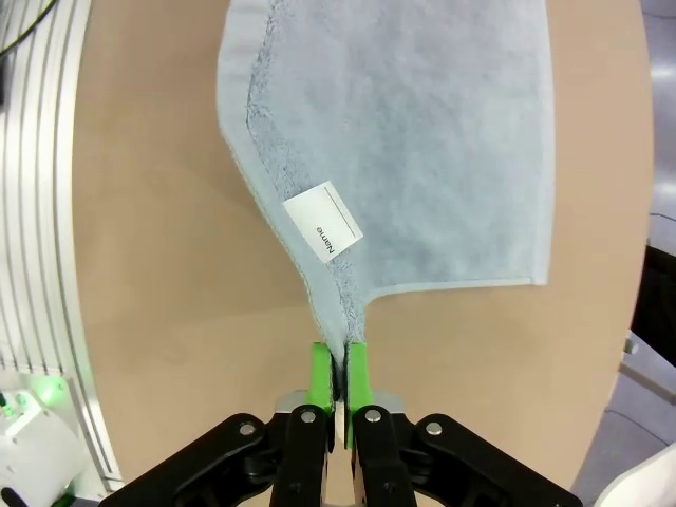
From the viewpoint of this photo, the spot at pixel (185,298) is 28 centimetres away.
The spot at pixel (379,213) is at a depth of 29 centimetres.
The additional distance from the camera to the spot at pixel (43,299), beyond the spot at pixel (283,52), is 14 centimetres.
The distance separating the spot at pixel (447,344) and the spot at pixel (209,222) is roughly 23 centimetres.
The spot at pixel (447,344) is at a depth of 33 centimetres.
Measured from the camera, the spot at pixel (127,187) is 26 centimetres away.
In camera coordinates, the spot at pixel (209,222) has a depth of 27 centimetres.
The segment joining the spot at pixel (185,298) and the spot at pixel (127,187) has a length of 10 centimetres.
